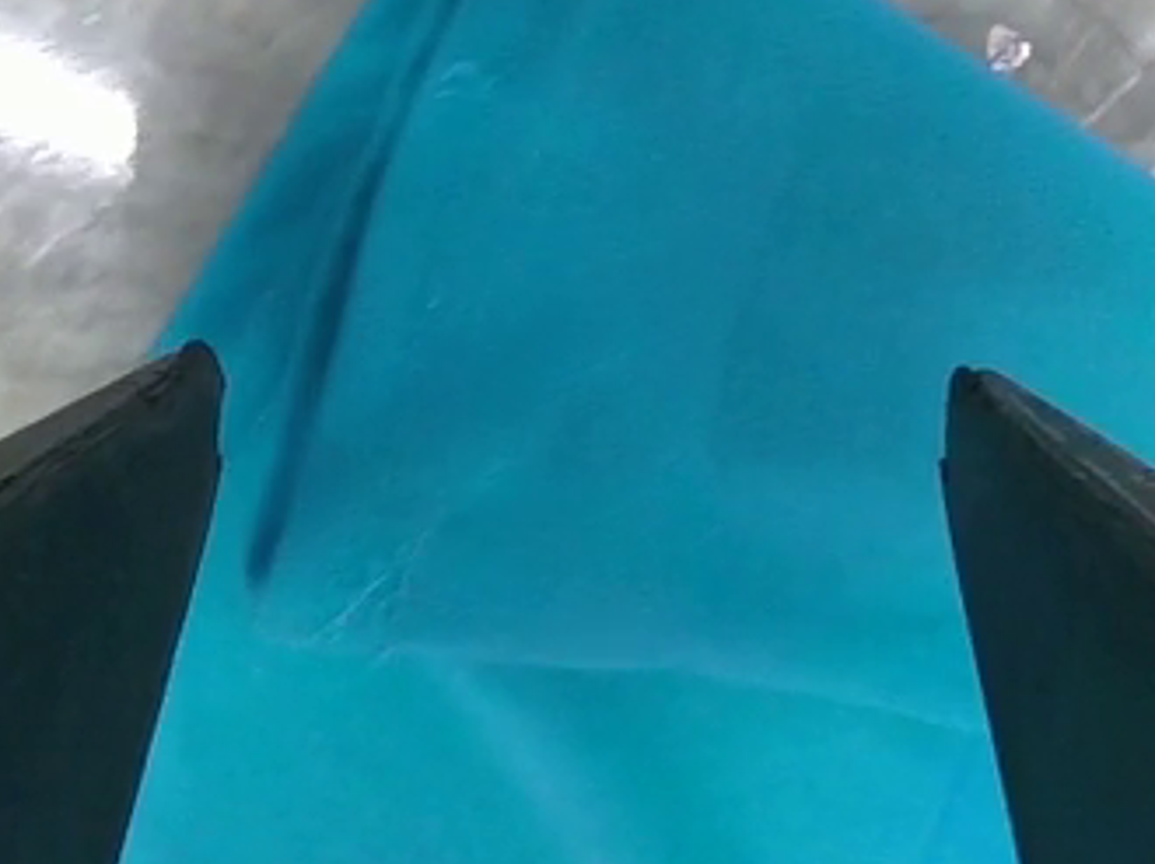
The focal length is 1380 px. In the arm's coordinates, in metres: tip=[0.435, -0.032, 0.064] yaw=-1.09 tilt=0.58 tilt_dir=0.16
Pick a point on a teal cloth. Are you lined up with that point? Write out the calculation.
Teal cloth: at (572, 746)
Going straight down, the gripper lands at: (526, 249)
Offset right in the image ≈ 0.007 m
Offset up in the image ≈ -0.089 m
Image right, in the arm's axes = (cos(yaw), sin(yaw)) = (cos(-1.09), sin(-1.09)) = (0.462, -0.887)
Image up, in the arm's axes = (-sin(yaw), cos(yaw)) = (0.887, 0.462)
Move = offset right · image right + offset up · image up = 0.007 · (0.462, -0.887) + (-0.089) · (0.887, 0.462) = (-0.076, -0.047) m
Goal = tip + move = (0.435, -0.032) + (-0.076, -0.047) = (0.359, -0.079) m
Distance to move = √((-0.076)² + (-0.047)²) = 0.089 m
Lined up (within 0.02 m)? 0.089 ≥ 0.02, so no
